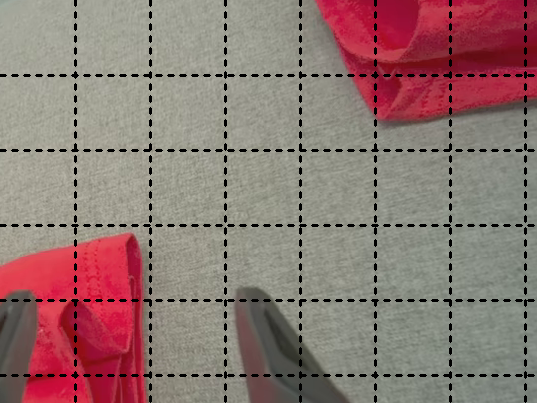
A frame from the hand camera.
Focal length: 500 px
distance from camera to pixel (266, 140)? 8.5 inches
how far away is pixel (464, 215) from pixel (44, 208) 6.6 inches
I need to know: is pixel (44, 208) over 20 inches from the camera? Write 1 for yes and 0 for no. 0
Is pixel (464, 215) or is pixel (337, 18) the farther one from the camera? Pixel (337, 18)
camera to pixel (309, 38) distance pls 9.6 inches
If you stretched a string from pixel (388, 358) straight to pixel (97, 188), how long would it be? 5.3 inches
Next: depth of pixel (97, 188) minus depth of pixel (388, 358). 2.1 inches
